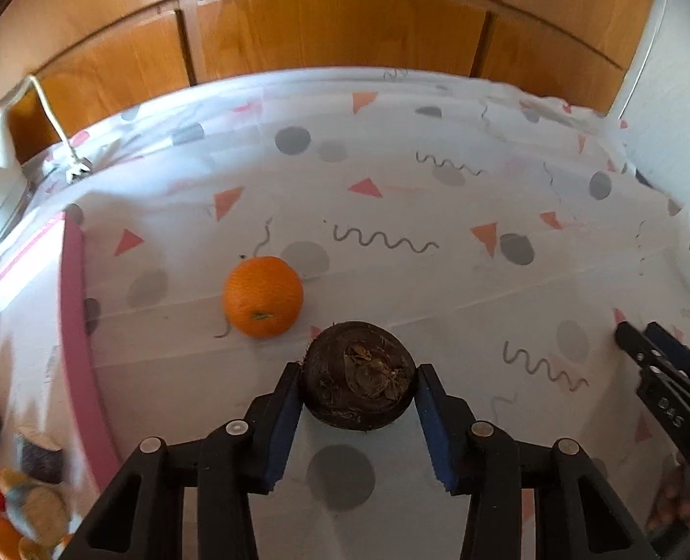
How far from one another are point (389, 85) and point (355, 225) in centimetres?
23.0

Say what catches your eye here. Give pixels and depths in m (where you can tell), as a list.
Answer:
- pink-rimmed tray (75,332)
- patterned white cloth (458,293): 0.168 m
- orange (263,296): 0.126 m
- cable (51,117)

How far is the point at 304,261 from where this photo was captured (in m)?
0.18

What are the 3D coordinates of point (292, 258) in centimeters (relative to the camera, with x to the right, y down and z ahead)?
(-3.2, -1.3, 17.8)

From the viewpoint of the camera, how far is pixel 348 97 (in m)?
0.23

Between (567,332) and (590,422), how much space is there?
0.06 metres

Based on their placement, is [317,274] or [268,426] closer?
[268,426]

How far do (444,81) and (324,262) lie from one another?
0.34 meters

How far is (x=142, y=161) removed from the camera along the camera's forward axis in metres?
0.20

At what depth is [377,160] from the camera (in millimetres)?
236

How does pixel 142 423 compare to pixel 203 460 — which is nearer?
pixel 203 460

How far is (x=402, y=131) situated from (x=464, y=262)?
0.484ft

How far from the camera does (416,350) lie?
148 mm

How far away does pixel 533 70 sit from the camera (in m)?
0.32

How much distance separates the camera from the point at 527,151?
0.23m

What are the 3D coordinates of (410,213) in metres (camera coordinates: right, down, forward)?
(0.046, -0.047, 0.204)

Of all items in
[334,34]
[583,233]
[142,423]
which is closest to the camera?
[142,423]

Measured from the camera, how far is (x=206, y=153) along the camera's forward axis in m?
0.22
